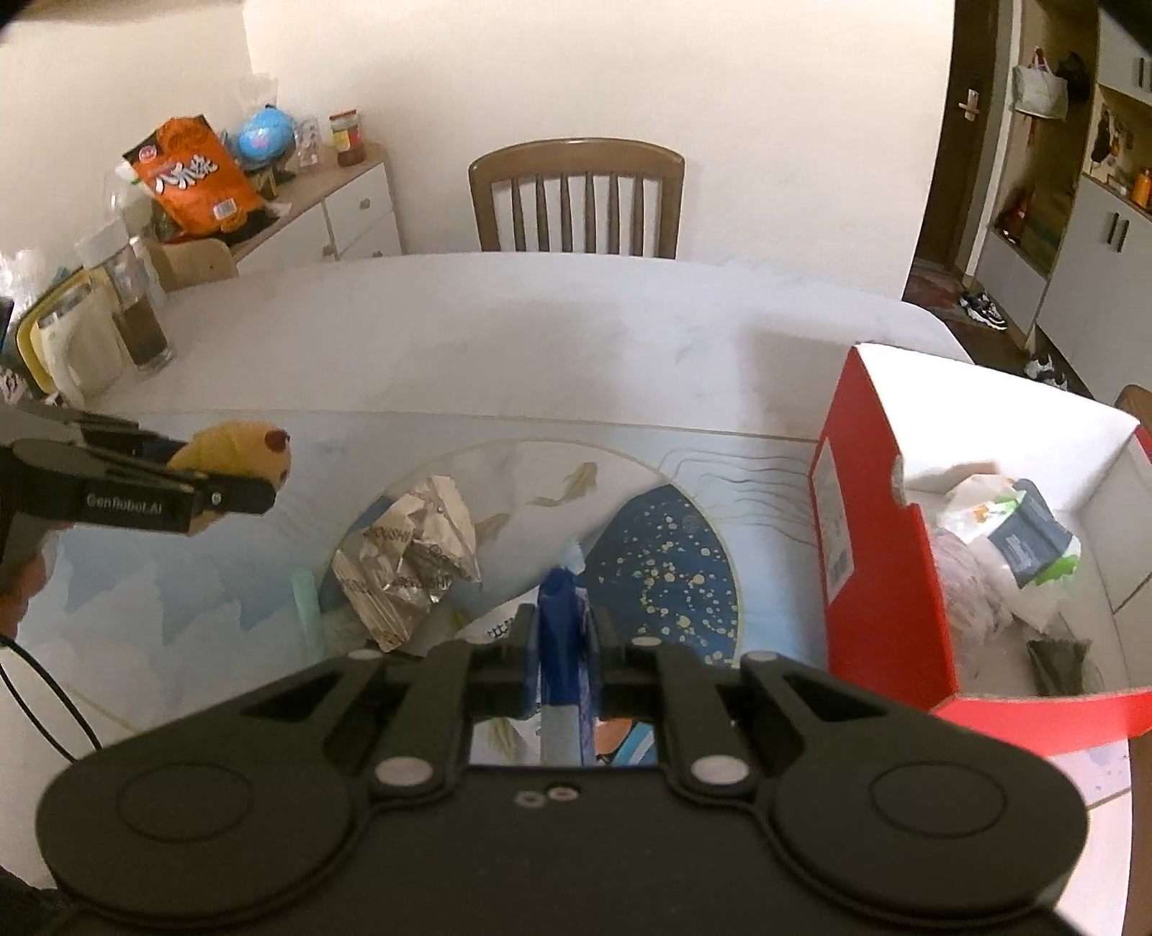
The silver wrapper @ column 397, row 567 has a width of 55 mm.
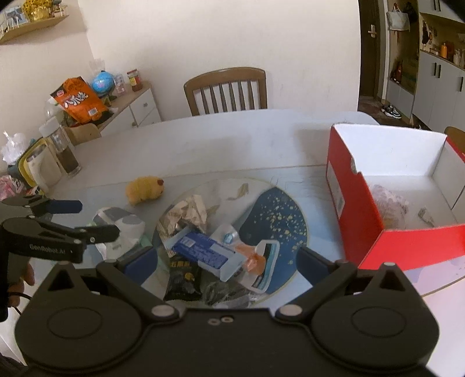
The yellow plush toy @ column 142, row 189 has a width of 45 mm.
